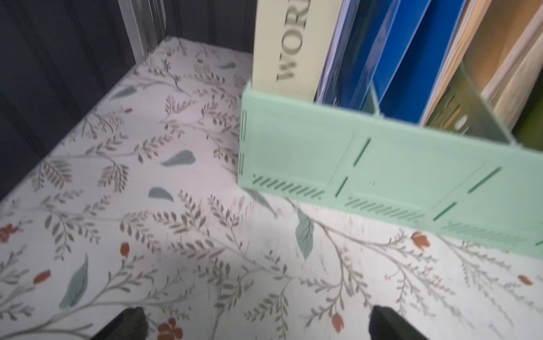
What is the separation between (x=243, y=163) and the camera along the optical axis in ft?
0.62

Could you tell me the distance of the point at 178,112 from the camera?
0.847ft

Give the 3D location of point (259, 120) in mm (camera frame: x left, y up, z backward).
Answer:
(9, 30, -157)

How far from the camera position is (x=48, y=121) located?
0.818ft

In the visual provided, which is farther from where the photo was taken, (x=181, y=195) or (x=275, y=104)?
(x=181, y=195)

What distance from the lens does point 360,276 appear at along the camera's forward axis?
7.00 inches

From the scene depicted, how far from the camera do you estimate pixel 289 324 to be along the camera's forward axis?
5.92 inches

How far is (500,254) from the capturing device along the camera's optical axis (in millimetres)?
209

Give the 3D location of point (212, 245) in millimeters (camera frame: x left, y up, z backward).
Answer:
(45, -53, -173)

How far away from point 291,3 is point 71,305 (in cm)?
20.4

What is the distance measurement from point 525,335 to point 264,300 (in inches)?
7.13

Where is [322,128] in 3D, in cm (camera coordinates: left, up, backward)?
(-3.1, 2.4, -15.5)

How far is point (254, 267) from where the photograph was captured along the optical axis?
169 millimetres

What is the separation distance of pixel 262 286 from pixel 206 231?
56mm

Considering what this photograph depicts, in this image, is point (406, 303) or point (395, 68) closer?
point (395, 68)

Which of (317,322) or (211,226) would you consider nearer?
(317,322)

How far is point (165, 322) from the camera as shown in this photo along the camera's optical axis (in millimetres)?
139

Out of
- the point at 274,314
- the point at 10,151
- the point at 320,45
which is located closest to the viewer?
the point at 320,45

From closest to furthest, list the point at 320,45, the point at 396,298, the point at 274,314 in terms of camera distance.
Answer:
the point at 320,45
the point at 274,314
the point at 396,298

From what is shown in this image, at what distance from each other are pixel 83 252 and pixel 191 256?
7.5 cm

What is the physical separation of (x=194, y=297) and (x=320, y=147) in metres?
0.13

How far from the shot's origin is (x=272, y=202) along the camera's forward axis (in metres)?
0.20

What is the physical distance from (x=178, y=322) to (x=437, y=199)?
195 mm
